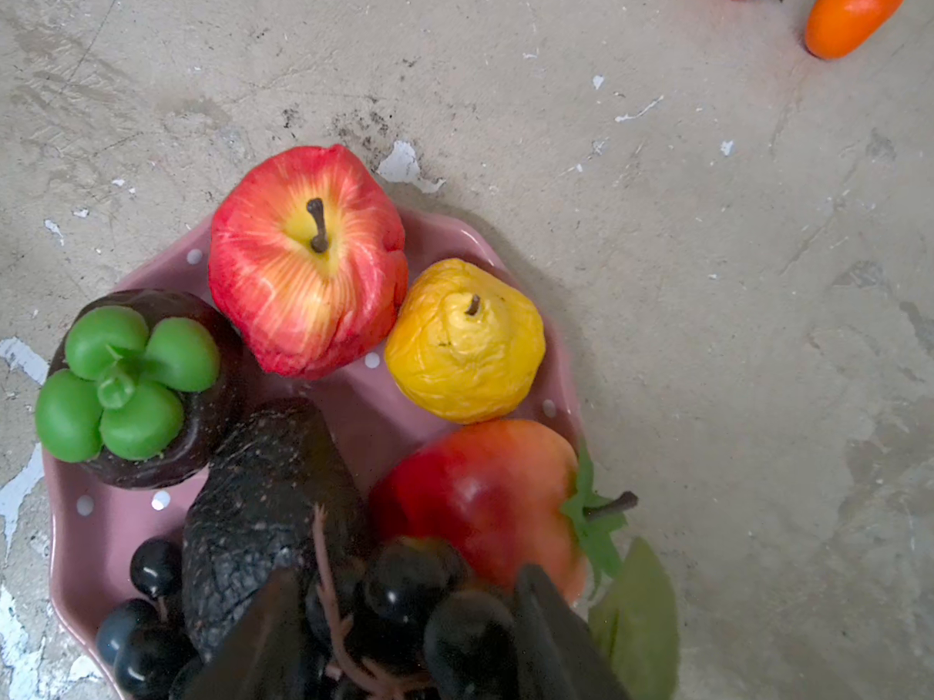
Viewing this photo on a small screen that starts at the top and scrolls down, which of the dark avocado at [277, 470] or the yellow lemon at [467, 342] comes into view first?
the yellow lemon
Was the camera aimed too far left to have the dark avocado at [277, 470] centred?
no
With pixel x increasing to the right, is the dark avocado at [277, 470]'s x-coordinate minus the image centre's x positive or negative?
negative
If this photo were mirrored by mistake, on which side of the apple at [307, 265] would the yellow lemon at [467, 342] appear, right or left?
left
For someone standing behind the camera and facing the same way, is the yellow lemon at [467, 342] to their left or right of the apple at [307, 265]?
right
